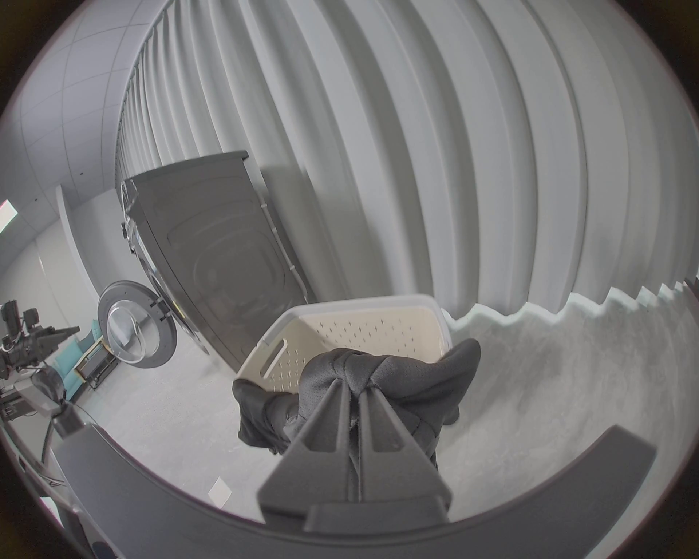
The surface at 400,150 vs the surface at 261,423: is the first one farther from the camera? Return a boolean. true
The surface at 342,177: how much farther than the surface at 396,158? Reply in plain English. By about 12.6 cm.
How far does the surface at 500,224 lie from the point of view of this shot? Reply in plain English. About 47.6 cm from the camera.
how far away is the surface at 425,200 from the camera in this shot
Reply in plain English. Its depth is about 56.7 cm.
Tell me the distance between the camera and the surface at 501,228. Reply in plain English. I'd estimate 47.8 cm.
